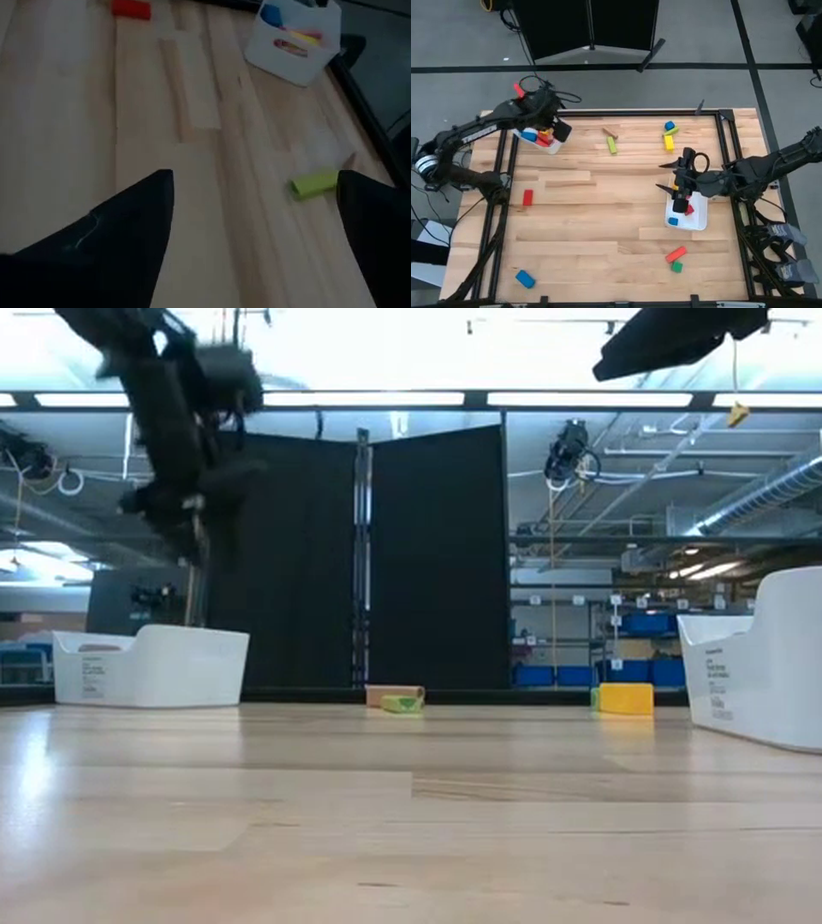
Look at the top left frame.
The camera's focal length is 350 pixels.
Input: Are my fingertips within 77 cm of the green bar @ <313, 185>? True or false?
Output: true
